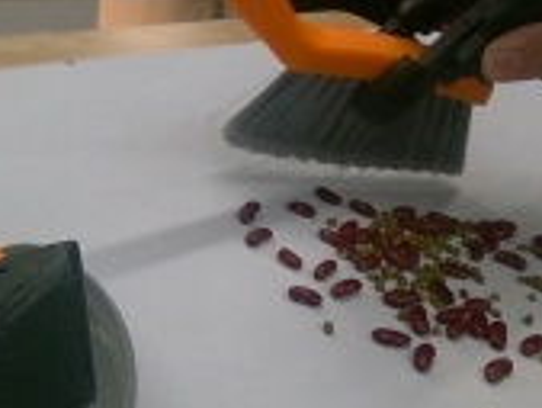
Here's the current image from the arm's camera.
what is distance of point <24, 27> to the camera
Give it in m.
1.696 m
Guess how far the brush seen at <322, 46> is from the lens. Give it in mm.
321 mm
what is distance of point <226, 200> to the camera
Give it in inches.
13.9 in
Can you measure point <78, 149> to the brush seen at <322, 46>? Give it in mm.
140 mm
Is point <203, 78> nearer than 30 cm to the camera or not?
no
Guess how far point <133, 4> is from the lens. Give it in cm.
184.0 cm
